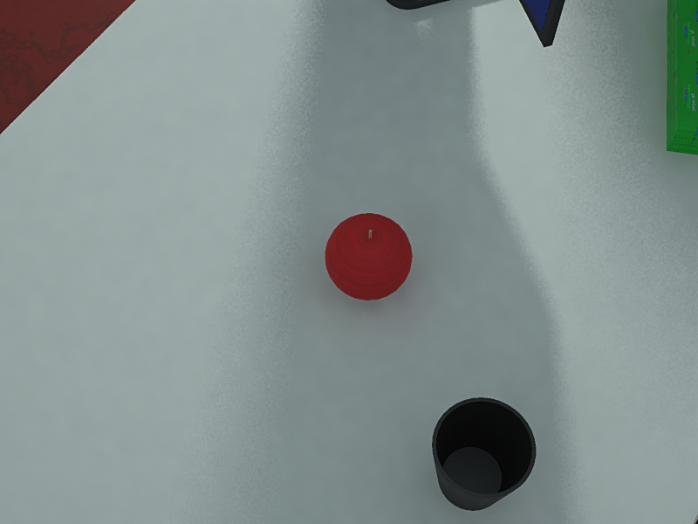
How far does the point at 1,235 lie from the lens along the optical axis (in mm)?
948

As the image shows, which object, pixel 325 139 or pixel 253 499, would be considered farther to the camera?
pixel 325 139

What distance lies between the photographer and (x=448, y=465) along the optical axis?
853 mm

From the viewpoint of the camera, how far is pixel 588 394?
2.912ft

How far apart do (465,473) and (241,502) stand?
0.586 ft

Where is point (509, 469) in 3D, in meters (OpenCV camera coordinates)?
(0.125, 0.161, 0.833)

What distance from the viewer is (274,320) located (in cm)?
91.4

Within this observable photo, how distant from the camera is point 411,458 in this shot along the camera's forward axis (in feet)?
2.82

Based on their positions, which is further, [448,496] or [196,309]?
[196,309]

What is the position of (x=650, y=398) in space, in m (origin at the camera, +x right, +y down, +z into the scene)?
(0.250, 0.113, 0.887)

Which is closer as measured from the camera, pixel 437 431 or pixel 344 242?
pixel 437 431

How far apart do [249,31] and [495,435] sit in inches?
18.76

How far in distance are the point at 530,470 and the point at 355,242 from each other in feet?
0.76

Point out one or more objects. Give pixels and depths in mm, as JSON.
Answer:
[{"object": "cup", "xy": [482, 452], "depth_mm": 859}]

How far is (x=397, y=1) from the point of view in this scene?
1.07m

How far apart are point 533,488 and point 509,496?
0.069 feet

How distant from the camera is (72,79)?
3.374 feet

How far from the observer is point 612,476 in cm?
85.6
